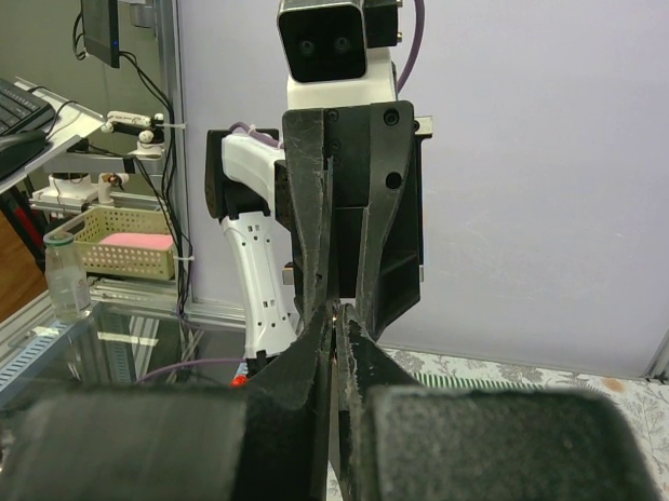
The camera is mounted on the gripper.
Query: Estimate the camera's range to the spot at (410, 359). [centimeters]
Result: ~82.3 centimeters
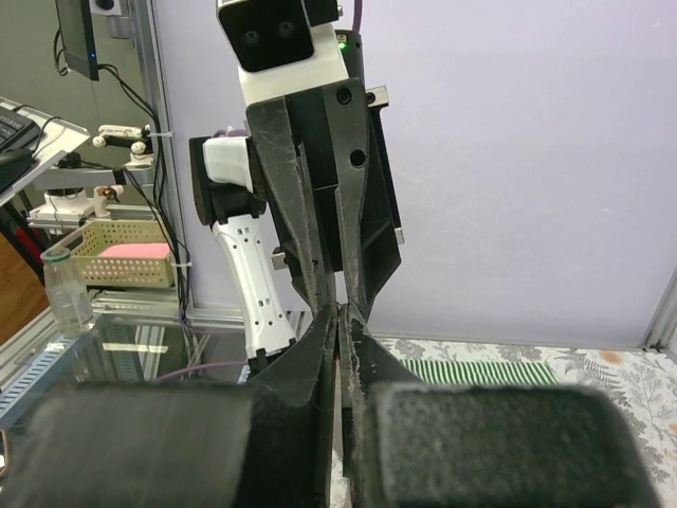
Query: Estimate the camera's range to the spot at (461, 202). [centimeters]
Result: ~78.4 centimeters
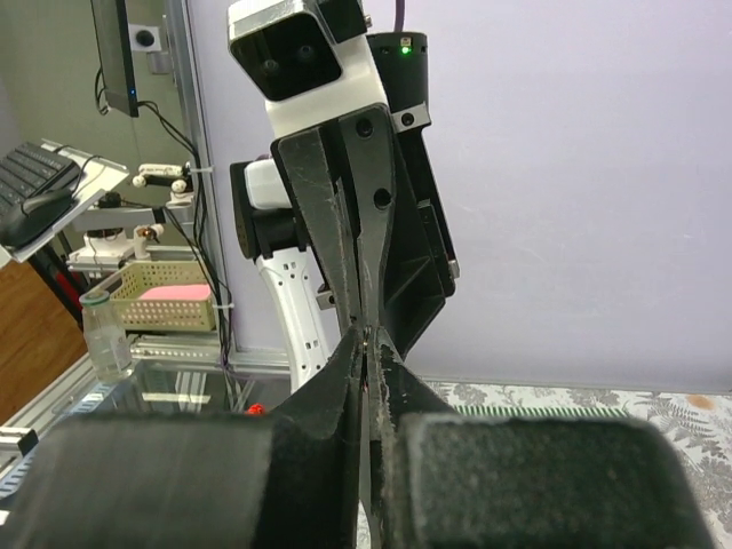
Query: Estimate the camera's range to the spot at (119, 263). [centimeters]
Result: ~129.5 centimeters
